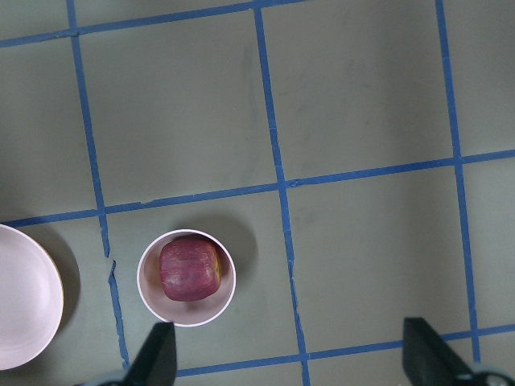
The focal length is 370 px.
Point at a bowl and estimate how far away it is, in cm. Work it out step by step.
Pixel: (187, 314)
Edges: (137, 278), (235, 278)
Size in the image = 235 - 137 = 98 px
Actual size ≈ 12.5 cm
Distance = focal length * actual size / size in the image = 370 * 12.5 / 98 = 47.2 cm
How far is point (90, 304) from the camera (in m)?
0.52
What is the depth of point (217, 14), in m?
0.48
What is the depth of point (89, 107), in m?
0.49
